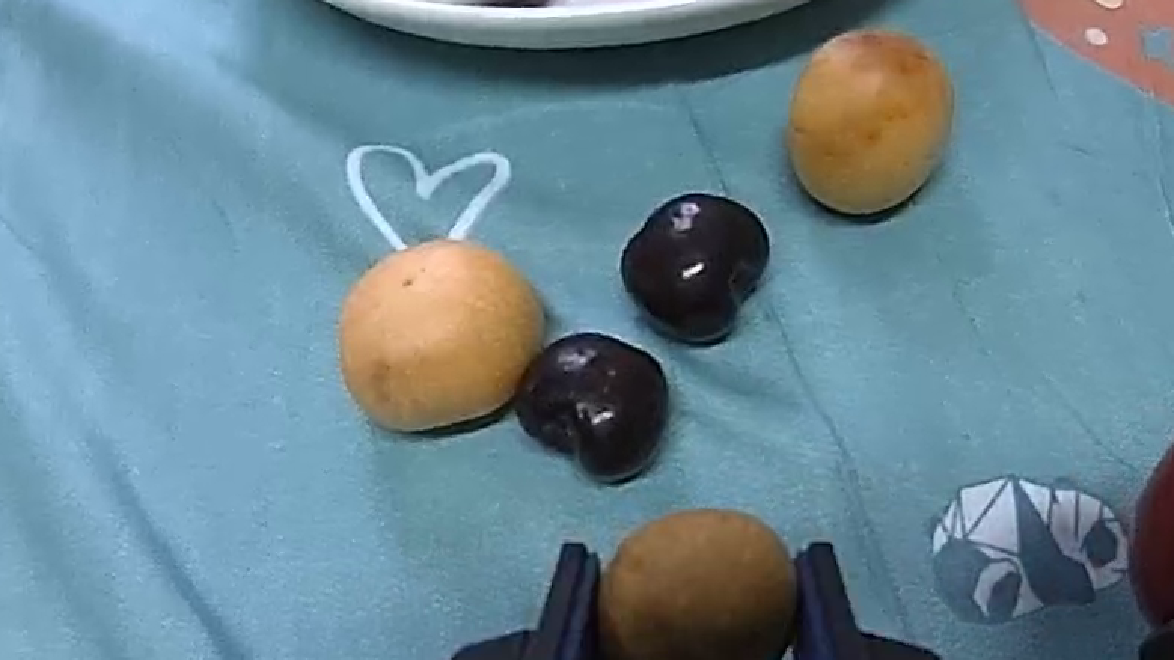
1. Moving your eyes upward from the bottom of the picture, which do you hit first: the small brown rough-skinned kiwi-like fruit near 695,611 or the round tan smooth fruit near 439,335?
the small brown rough-skinned kiwi-like fruit
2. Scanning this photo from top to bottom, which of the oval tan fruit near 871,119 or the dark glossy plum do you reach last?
the dark glossy plum
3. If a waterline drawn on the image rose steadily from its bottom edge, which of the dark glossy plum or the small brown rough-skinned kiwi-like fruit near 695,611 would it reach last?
the dark glossy plum
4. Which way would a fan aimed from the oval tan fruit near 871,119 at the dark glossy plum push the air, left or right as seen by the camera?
left
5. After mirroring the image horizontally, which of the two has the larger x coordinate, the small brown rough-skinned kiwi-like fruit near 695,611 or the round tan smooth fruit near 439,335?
the round tan smooth fruit
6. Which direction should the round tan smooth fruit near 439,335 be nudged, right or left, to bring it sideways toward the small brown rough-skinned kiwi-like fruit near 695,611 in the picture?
right
